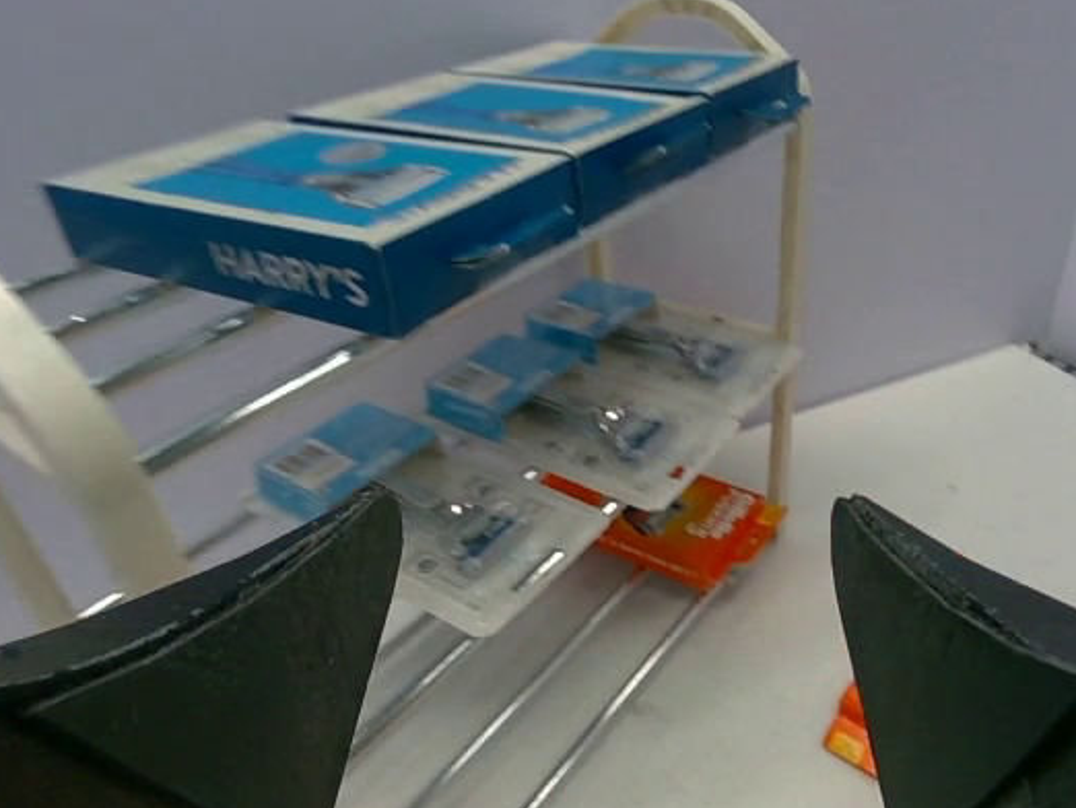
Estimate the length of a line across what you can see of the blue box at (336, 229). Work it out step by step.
Real size ≈ 20.3 cm
Endpoints: (49, 196), (538, 253)
Size in the image = √((538 - 49)² + (253 - 196)²) = 492 px
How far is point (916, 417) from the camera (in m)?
0.846
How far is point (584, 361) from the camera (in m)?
0.571
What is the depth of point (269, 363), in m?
0.605
